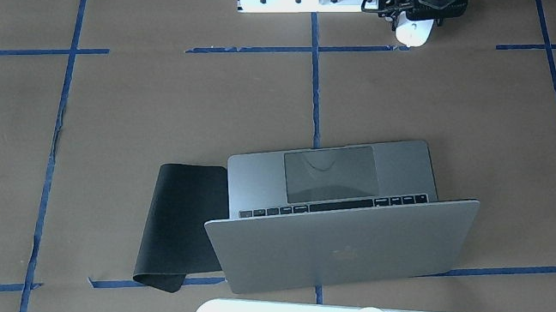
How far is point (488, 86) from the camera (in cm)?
97.8
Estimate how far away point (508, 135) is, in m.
0.947
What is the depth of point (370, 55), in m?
1.001
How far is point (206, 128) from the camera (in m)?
0.925
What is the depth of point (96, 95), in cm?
94.1
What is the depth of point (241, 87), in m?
0.962
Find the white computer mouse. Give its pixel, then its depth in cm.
(414, 33), 99.5 cm
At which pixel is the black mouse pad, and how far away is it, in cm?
(176, 243), 83.9 cm
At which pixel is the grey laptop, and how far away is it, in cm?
(300, 220), 65.1 cm
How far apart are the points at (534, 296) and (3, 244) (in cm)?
75.9
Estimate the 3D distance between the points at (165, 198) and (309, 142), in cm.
23.0
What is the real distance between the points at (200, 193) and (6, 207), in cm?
27.5
